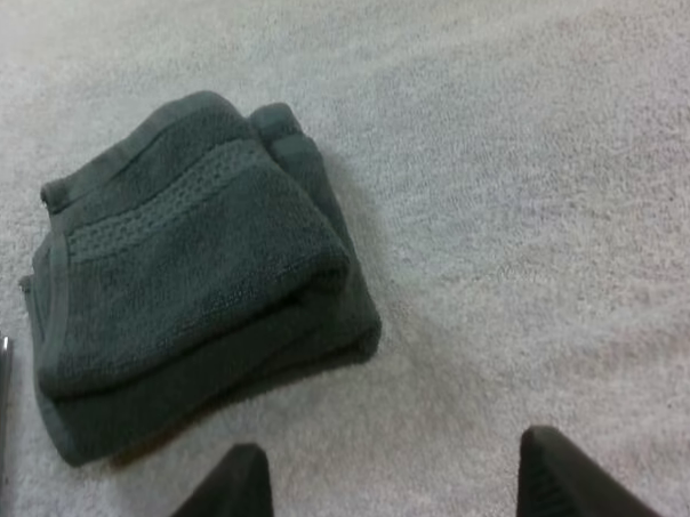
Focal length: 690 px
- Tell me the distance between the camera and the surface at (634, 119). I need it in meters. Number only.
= 0.376
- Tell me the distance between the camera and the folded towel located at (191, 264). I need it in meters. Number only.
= 0.318
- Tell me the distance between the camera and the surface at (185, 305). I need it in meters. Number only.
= 0.306
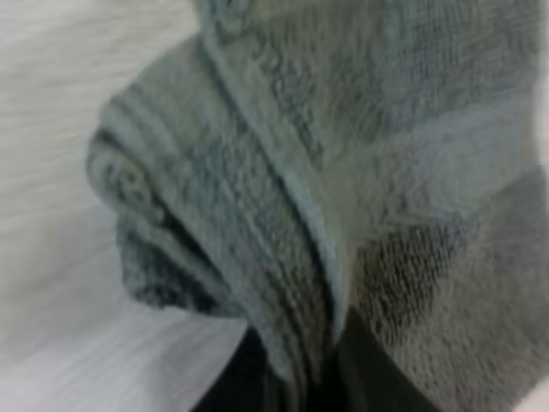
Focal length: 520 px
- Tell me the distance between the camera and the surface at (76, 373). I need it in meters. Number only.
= 0.124
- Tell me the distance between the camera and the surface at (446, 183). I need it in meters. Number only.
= 0.129
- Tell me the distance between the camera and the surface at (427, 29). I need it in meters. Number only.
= 0.120
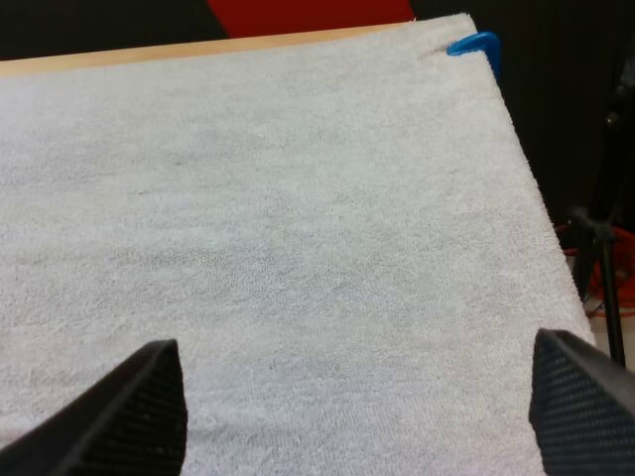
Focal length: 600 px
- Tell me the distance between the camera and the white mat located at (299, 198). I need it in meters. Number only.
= 0.494
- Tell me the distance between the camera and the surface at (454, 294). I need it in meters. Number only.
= 0.411
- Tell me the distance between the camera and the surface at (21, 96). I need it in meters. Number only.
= 0.652
